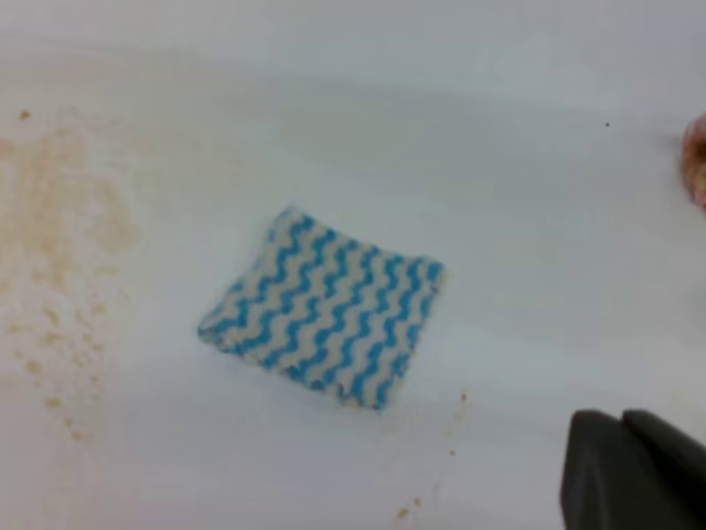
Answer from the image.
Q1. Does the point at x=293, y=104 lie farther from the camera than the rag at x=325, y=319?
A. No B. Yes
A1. B

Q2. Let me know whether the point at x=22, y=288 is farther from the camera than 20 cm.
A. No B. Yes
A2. B

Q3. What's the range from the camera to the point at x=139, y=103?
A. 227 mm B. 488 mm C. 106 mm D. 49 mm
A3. B

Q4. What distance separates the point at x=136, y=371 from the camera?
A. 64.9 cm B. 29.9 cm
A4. B

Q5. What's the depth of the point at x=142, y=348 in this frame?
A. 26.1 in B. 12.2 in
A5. B

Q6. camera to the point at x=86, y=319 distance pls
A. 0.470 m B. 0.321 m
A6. B

